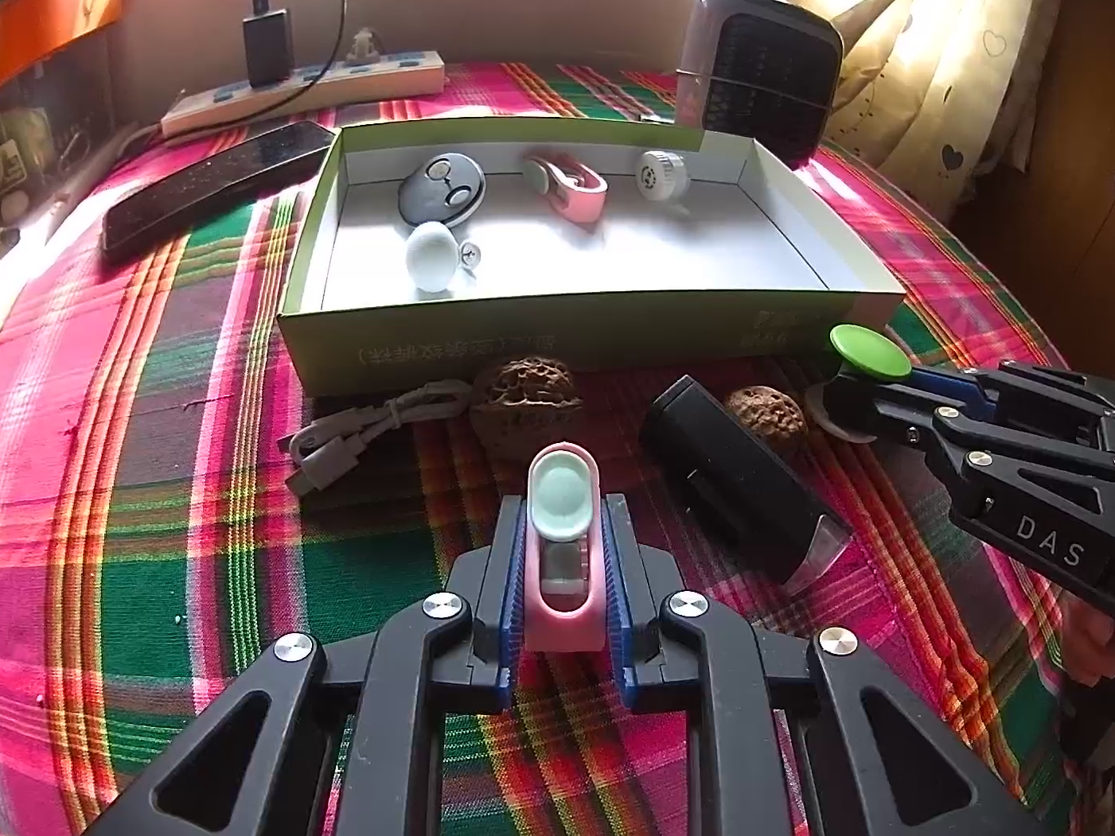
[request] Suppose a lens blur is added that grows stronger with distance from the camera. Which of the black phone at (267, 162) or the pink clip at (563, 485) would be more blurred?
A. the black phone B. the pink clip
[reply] A
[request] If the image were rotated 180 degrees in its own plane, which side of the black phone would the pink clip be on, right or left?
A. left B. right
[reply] A
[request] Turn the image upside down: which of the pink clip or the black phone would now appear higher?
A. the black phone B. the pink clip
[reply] B
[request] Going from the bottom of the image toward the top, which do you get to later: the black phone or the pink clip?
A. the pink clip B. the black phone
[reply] B
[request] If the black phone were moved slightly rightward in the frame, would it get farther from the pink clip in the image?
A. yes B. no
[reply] B
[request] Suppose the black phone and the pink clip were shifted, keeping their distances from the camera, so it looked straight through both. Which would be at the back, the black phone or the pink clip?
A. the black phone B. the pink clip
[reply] A
